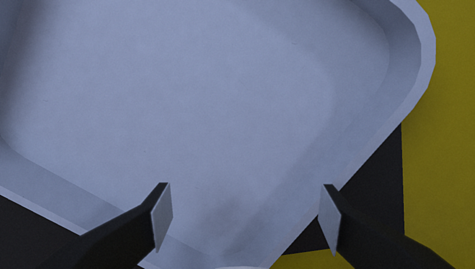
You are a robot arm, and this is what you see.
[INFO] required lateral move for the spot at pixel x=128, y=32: left
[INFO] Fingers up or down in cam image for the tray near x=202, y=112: up
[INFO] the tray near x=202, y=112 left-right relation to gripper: left
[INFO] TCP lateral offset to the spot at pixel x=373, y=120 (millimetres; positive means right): 72
